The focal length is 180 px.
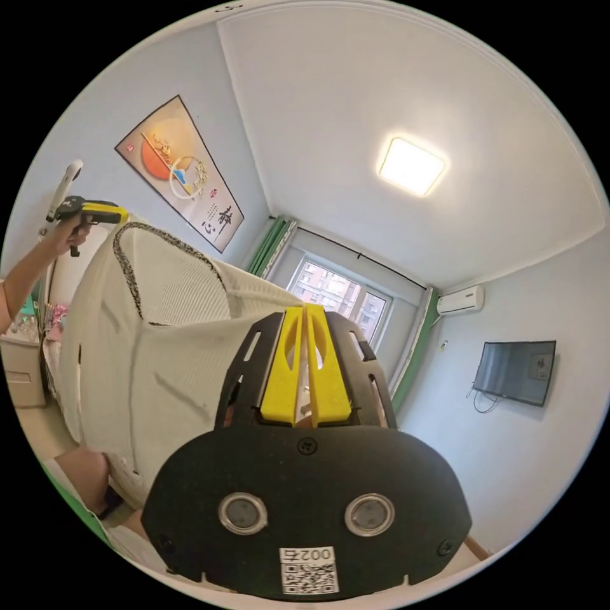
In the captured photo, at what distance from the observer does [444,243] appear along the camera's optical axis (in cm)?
177.0

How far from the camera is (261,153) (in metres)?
1.770

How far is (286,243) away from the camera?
297.0 centimetres

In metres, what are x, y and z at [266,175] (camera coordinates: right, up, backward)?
(-0.603, 1.980, -2.170)

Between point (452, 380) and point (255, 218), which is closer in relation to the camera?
point (452, 380)

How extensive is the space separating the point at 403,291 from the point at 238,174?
3.170m

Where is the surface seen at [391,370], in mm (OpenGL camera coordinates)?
(1544, -1114, -2951)

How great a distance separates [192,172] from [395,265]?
316.4 cm

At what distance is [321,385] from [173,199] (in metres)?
2.027

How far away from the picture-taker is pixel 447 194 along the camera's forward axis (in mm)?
1186

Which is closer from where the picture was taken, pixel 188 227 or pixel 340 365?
pixel 340 365

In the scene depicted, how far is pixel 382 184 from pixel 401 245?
1.026 metres

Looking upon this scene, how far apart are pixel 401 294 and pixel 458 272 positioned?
42.06 inches

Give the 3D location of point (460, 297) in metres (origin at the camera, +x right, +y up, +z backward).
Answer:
(2.287, 0.183, -2.053)

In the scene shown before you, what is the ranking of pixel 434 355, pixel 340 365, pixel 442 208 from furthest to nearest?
pixel 434 355, pixel 442 208, pixel 340 365

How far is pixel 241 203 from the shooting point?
2.187 metres

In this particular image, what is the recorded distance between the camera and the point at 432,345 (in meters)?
2.597

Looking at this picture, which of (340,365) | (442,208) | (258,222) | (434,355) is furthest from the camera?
(258,222)

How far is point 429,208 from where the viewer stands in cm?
147.8

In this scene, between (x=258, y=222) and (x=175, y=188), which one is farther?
(x=258, y=222)

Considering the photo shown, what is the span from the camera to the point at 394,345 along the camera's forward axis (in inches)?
117.72

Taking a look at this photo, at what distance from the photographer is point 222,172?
1.563 m

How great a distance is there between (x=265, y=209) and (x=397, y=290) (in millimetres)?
2758
